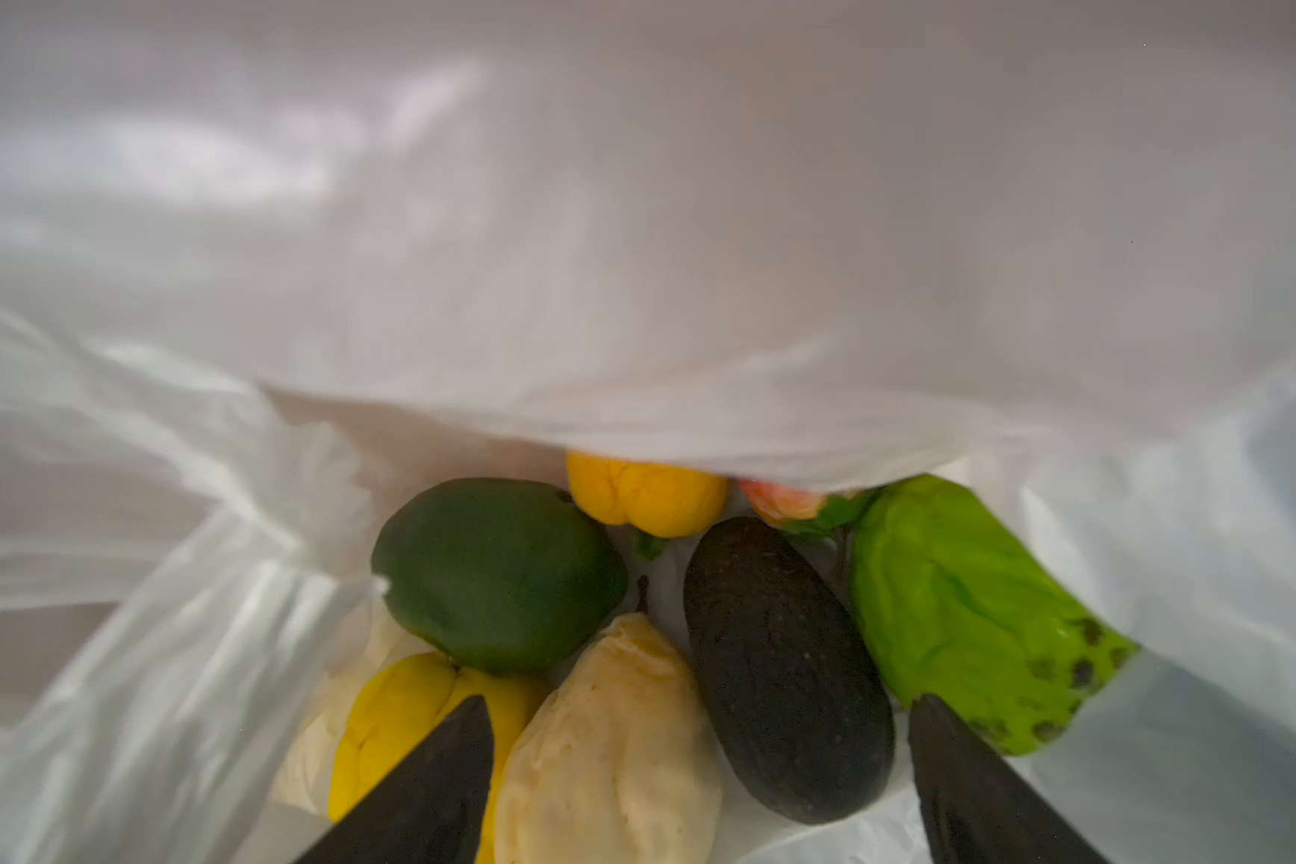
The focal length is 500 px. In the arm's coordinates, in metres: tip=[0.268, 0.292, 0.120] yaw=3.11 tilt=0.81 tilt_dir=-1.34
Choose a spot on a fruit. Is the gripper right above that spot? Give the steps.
Fruit: pixel (799, 704)
Spot straight below the gripper: (752, 690)
Offset right in the image ~ 0.013 m
Offset up in the image ~ -0.003 m
Image right, in the arm's axes = (cos(yaw), sin(yaw)) = (cos(3.11), sin(3.11)) = (-1.000, 0.032)
Image up, in the arm's axes = (-sin(yaw), cos(yaw)) = (-0.032, -1.000)
Move = offset right * image right + offset up * image up = 0.013 * (-1.000, 0.032) + (-0.003) * (-0.032, -1.000) = (-0.013, 0.003) m
Target = tip + move = (0.268, 0.292) + (-0.013, 0.003) = (0.255, 0.295) m
Length of the move = sqrt((-0.013)**2 + 0.003**2) = 0.013 m
Lined up (within 0.02 m)? 0.013 < 0.02, so yes
